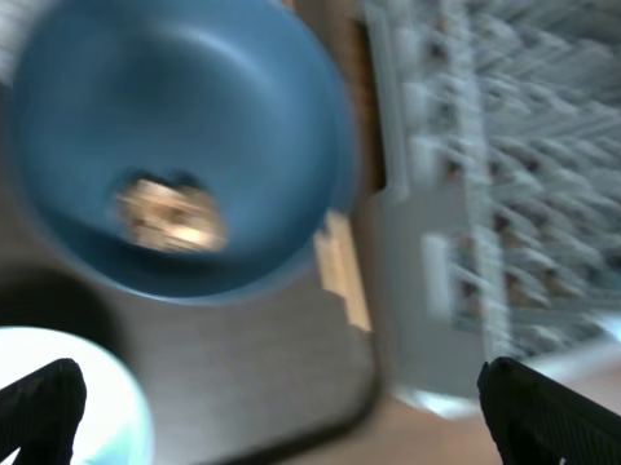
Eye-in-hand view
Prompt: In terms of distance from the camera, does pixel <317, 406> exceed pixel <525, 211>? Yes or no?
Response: No

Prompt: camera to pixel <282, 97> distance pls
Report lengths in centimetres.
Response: Estimated at 30.0 centimeters.

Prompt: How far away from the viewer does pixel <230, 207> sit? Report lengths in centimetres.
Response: The camera is 28.8 centimeters from pixel <230, 207>.

